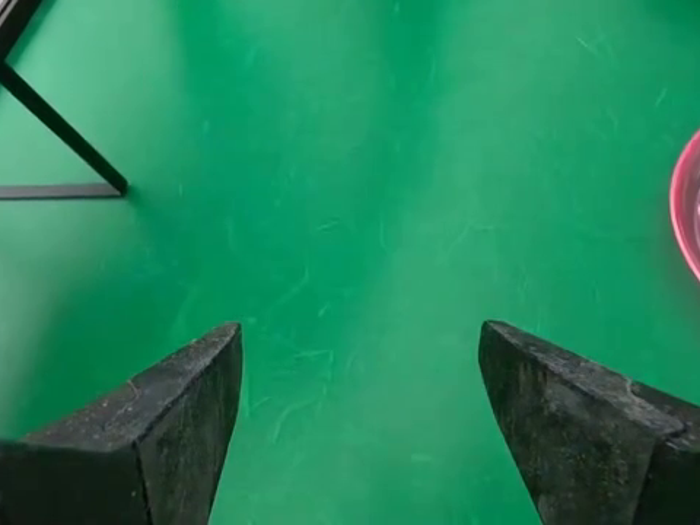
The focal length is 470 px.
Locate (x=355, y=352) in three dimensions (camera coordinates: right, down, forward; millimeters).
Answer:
(2, 44, 233)

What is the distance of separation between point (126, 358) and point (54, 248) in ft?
0.351

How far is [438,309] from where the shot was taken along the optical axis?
23.5 centimetres

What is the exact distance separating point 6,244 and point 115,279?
4.09 inches

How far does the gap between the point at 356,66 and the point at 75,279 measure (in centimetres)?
23.1

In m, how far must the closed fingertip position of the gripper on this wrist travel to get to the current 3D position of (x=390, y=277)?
0.139

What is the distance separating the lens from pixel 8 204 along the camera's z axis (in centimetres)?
33.2

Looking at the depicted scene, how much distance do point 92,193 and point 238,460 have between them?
8.36 inches

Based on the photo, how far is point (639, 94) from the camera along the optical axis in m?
0.267

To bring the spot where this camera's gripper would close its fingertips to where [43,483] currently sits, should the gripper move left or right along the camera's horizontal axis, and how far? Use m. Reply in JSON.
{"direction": "left", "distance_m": 0.031}

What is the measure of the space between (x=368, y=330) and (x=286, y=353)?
43 millimetres

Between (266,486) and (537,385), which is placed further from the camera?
(266,486)

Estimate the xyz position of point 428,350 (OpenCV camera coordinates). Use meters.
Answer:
(0.037, 0.042, 0.227)

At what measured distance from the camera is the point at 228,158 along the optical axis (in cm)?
30.8

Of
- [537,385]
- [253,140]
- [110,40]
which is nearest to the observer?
[537,385]

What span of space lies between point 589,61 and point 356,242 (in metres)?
0.175

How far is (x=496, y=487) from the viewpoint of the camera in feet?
0.643

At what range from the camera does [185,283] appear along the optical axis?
27.1 cm

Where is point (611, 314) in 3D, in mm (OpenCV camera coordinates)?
(117, 23, 218)

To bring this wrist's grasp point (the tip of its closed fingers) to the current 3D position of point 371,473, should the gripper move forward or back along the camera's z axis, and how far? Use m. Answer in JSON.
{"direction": "forward", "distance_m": 0.097}

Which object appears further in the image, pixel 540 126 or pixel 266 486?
pixel 540 126

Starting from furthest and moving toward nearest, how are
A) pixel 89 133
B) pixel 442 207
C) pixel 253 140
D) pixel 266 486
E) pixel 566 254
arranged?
1. pixel 89 133
2. pixel 253 140
3. pixel 442 207
4. pixel 566 254
5. pixel 266 486

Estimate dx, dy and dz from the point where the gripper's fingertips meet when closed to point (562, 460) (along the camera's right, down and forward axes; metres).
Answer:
(0.031, 0.012, -0.031)

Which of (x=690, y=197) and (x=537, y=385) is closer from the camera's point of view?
(x=537, y=385)

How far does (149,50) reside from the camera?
1.244 feet

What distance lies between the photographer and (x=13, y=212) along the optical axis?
1.072ft

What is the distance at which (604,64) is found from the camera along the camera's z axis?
281 millimetres
